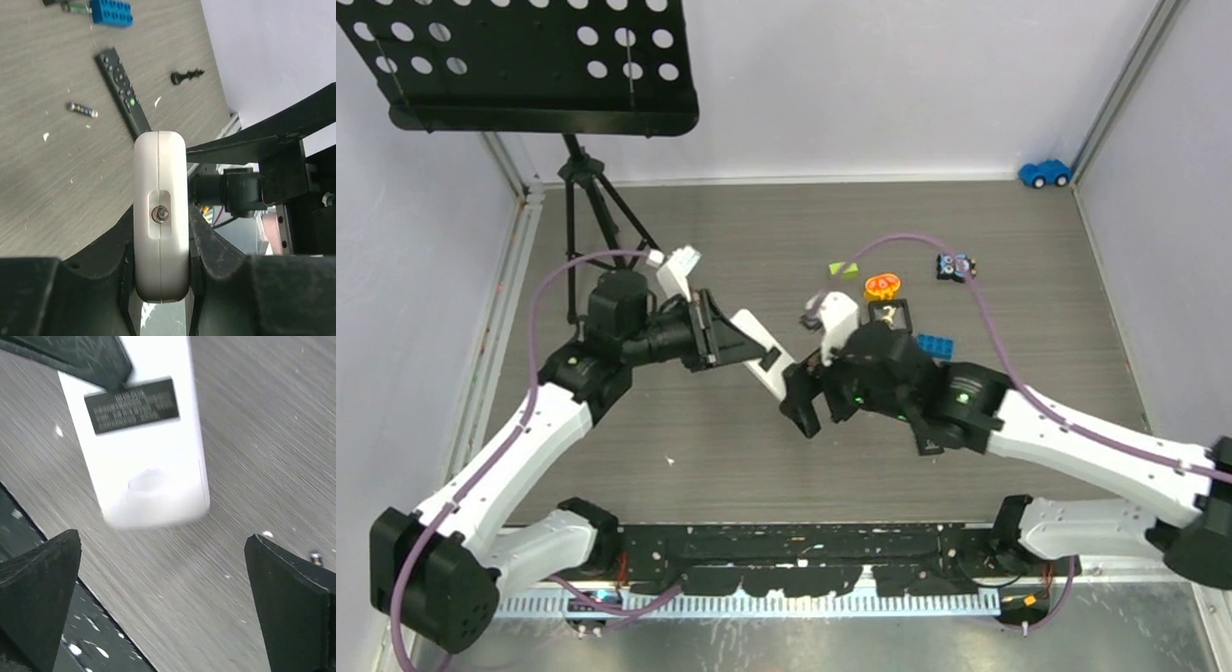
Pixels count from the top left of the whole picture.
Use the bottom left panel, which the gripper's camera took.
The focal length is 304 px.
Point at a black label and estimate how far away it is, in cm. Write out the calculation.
Location: (131, 405)
Edge pixels: (90, 415), (175, 397)
Apparent size = √((175 - 90)² + (415 - 397)²) = 87 px
True size ≈ 3.6 cm
Distance = focal length · true size / apparent size = 304 · 3.6 / 87 = 12.6 cm
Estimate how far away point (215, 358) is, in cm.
35.4
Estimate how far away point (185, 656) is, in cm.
32.7
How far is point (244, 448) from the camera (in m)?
0.338
